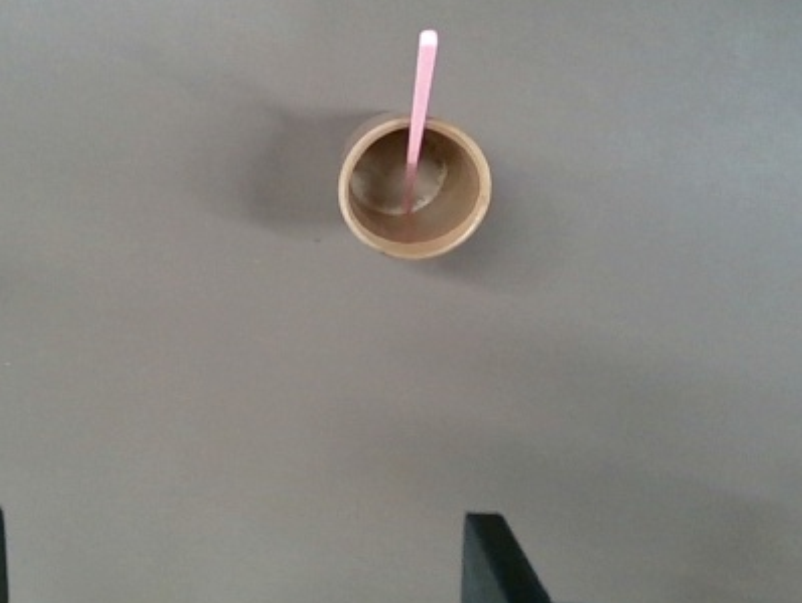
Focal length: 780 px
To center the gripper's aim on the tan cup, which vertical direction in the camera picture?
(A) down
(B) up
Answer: B
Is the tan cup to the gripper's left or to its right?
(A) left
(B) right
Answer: B
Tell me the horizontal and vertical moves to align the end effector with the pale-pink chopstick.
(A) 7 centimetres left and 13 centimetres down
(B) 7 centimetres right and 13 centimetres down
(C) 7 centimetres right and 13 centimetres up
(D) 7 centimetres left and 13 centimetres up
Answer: C
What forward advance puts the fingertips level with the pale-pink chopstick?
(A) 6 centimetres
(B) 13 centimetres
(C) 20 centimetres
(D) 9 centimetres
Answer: C
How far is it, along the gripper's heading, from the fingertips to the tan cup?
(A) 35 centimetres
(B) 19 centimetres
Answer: A
